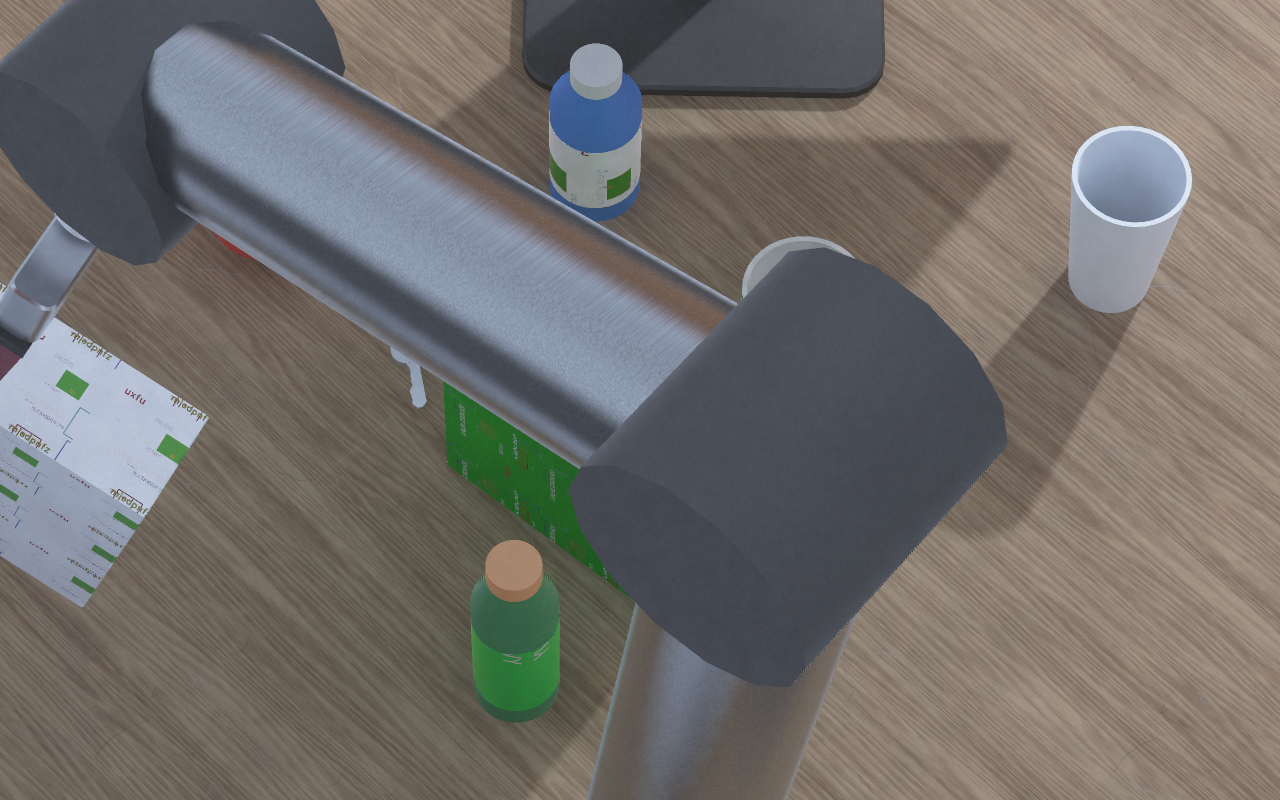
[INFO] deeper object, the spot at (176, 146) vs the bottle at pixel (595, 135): the bottle at pixel (595, 135)
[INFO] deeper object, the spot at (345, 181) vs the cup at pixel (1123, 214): the cup at pixel (1123, 214)
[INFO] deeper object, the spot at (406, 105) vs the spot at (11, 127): the spot at (406, 105)
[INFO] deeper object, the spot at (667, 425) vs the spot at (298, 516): the spot at (298, 516)
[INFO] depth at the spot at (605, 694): 2.22 m
